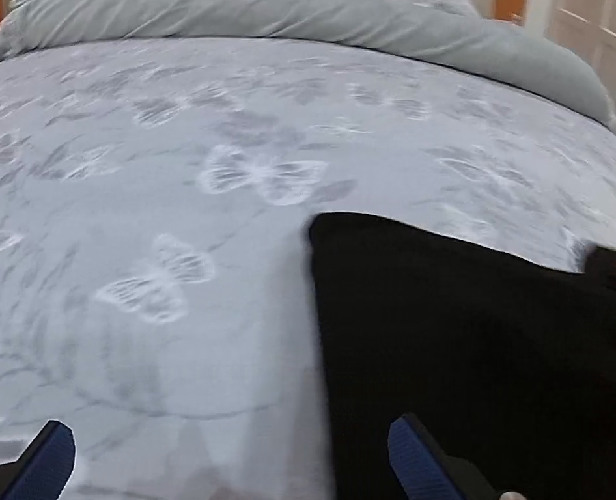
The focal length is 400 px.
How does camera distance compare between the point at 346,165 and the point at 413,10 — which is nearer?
the point at 346,165

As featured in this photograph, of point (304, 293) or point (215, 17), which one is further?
point (215, 17)

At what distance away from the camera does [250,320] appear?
9.05 inches

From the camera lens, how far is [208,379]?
0.197 meters

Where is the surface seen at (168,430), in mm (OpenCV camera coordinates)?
(-65, 87, 170)

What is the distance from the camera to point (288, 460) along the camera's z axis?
170 millimetres

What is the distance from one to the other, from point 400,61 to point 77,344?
855 millimetres

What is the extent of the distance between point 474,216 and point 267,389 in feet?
0.852

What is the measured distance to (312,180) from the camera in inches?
14.04

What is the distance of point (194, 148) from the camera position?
1.249 ft

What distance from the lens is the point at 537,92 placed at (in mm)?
881

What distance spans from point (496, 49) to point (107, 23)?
3.119ft

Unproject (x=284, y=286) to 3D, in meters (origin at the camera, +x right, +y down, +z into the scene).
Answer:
(-0.015, 0.023, 0.255)

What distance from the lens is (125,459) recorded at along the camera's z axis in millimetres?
153

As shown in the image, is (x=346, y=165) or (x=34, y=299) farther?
(x=346, y=165)

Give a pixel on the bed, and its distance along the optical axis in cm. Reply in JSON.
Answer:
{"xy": [101, 206], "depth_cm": 29.5}

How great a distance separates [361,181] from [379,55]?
60.3 cm

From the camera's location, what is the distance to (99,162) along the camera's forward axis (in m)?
0.349
